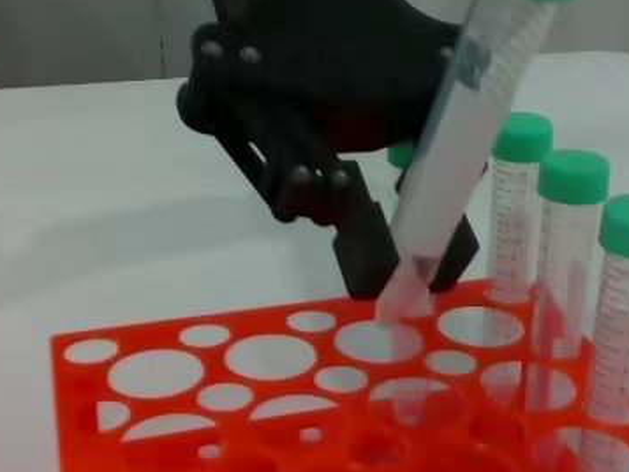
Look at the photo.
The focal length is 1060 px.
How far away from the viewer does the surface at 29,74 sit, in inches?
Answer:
Estimated at 79.2 in.
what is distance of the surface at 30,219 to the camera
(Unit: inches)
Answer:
Roughly 23.0 in.
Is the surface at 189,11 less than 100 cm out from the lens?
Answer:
no
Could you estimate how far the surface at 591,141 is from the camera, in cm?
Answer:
Estimated at 71.6 cm.
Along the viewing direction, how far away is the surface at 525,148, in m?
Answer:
Approximately 0.330 m.
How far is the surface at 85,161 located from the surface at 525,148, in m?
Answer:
0.389 m or so.
